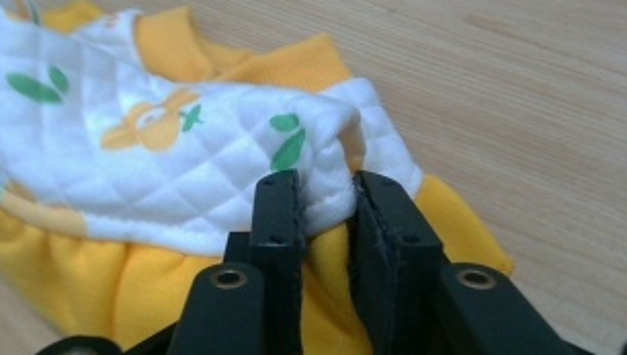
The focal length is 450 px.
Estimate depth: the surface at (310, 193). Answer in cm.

10

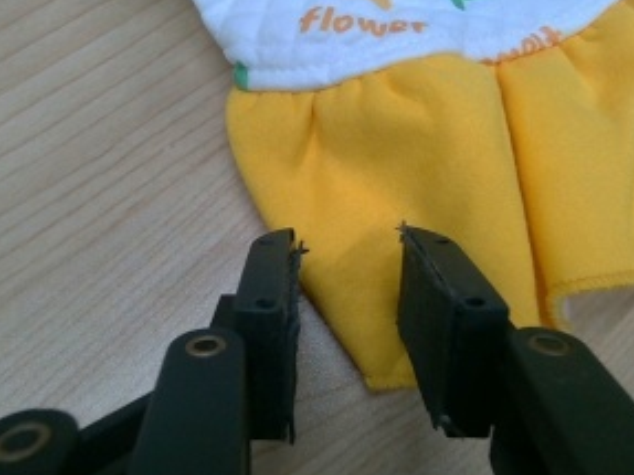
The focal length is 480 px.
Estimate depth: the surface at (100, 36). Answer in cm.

14

